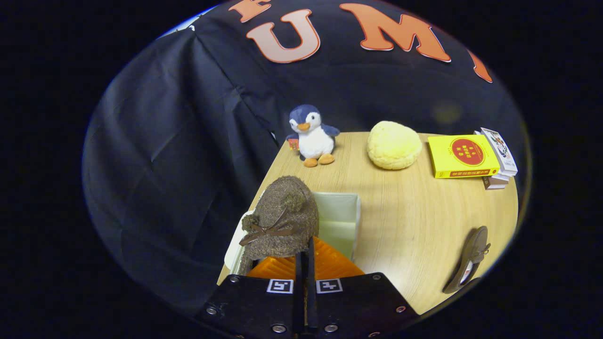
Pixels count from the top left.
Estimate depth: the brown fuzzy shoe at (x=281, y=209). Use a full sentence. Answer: Judging by eye, the brown fuzzy shoe at (x=281, y=209) is 133 mm from the camera.
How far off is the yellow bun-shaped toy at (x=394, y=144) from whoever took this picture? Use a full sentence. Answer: Seen from the camera, the yellow bun-shaped toy at (x=394, y=144) lies at a depth of 350 mm.
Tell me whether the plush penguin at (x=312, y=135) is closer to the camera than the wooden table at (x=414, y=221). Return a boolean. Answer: False
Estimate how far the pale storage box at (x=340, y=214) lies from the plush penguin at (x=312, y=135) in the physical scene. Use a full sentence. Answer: In the real scene, the plush penguin at (x=312, y=135) and the pale storage box at (x=340, y=214) are separated by 284 mm, point to point.
